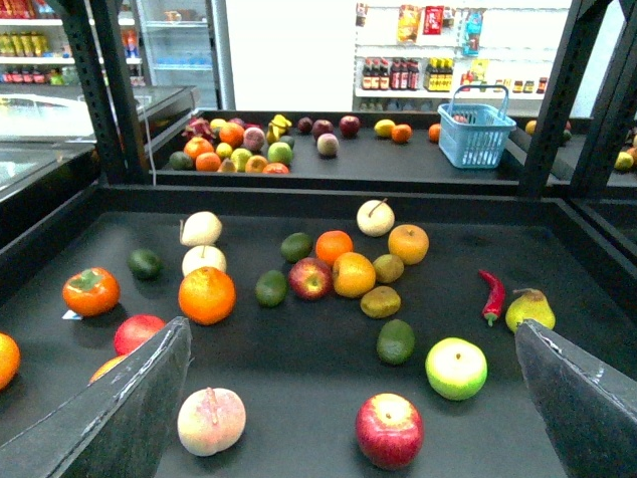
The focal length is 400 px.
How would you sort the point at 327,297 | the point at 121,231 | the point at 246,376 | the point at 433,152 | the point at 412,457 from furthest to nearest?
the point at 433,152 → the point at 121,231 → the point at 327,297 → the point at 246,376 → the point at 412,457

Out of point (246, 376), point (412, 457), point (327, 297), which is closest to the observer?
point (412, 457)

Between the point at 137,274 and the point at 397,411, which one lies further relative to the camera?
the point at 137,274

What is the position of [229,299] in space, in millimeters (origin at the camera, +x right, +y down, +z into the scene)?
(-155, 106, 695)

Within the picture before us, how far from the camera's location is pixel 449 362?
0.561 m

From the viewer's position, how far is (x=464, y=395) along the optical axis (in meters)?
0.549

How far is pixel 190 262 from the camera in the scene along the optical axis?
0.765 meters

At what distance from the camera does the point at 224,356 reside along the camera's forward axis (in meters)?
0.643

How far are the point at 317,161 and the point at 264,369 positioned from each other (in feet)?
3.212

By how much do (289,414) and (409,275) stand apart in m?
0.399

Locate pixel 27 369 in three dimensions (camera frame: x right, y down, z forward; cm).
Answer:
(-45.5, 20.4, 61.6)

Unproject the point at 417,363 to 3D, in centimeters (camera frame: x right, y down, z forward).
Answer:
(15.6, 19.6, 62.8)

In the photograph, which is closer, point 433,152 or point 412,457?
point 412,457

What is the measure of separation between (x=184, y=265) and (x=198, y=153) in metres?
0.712

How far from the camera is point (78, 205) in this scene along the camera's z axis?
0.962m

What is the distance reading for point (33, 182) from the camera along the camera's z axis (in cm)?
87.2

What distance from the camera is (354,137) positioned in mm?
1704

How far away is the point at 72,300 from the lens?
0.681 meters

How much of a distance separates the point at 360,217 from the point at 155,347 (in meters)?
0.908

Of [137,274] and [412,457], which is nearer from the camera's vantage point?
[412,457]

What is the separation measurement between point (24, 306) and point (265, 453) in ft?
1.835

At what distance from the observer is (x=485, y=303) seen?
29.78 inches

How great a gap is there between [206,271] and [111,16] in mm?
652
